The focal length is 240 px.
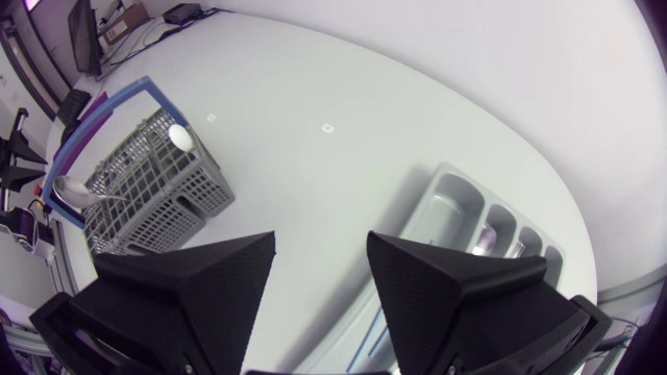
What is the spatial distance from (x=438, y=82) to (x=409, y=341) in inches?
20.37

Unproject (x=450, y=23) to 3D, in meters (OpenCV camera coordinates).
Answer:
(0.248, -0.299, 0.344)

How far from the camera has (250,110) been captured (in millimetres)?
426

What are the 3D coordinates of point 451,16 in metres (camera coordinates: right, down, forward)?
(0.246, -0.307, 0.329)

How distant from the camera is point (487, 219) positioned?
10.89 inches

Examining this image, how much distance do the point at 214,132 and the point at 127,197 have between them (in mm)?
221

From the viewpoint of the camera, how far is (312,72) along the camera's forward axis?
47.2 centimetres

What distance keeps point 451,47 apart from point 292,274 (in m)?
0.507

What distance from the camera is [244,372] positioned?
8.64 inches

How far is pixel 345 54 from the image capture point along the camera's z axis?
0.502 metres

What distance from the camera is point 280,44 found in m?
0.541

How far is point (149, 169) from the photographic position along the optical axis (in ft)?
0.753

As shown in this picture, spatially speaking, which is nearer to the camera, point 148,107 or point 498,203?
point 498,203

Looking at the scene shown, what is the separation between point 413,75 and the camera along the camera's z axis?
462 mm

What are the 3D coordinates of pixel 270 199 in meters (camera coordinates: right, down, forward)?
(-0.078, 0.035, 0.338)

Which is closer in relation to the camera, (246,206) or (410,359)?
(410,359)

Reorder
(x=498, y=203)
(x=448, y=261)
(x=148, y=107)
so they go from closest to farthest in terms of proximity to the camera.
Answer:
(x=448, y=261) → (x=498, y=203) → (x=148, y=107)

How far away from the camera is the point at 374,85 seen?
17.57 inches

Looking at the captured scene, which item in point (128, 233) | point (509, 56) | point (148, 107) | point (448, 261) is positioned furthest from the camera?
point (148, 107)

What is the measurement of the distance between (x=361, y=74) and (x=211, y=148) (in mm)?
334

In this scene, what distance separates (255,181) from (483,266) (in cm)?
33.6

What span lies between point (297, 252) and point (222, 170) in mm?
184

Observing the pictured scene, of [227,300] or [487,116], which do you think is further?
[487,116]
